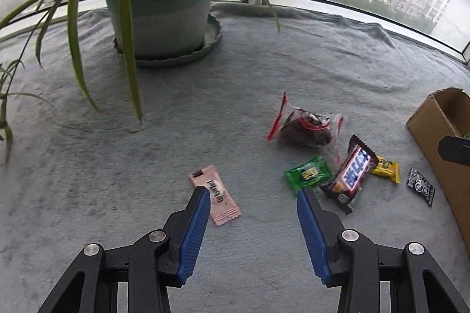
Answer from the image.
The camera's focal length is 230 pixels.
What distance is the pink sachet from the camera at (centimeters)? around 17.5 centimeters
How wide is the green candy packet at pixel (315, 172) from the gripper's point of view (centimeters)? around 2.3 centimeters
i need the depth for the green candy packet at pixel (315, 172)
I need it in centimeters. around 20.5 centimeters
